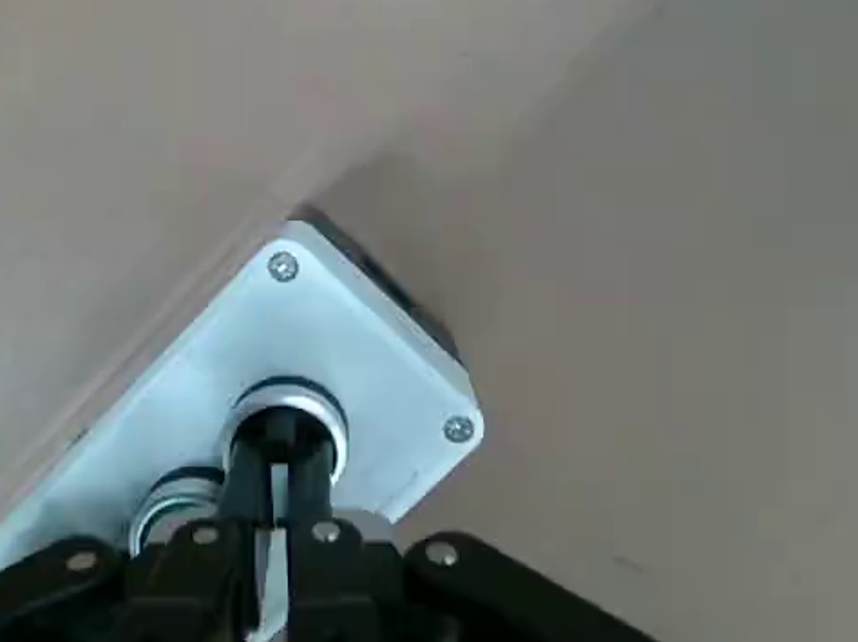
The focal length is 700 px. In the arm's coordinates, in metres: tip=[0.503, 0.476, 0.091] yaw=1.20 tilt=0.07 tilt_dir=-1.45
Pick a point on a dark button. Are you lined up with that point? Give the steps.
Dark button: pixel (283, 411)
Spot straight below the gripper: (316, 353)
Gap right in the picture ≈ -0.002 m
Gap up in the picture ≈ 0.011 m (as if seen from straight overhead; perspective puts the point's pixel below the landing spot)
Picture right, in the arm's axes = (cos(yaw), sin(yaw)) = (cos(1.20), sin(1.20)) = (0.362, 0.932)
Picture up, in the arm's axes = (-sin(yaw), cos(yaw)) = (-0.932, 0.362)
Move = gap right × picture right + gap up × picture up = -0.002 × (0.362, 0.932) + 0.011 × (-0.932, 0.362) = (-0.011, 0.002) m
Target = tip + move = (0.503, 0.476) + (-0.011, 0.002) = (0.492, 0.478) m
Length of the move = √((-0.011)² + 0.002²) = 0.011 m
Lined up (within 0.02 m)? 0.011 < 0.02, so yes
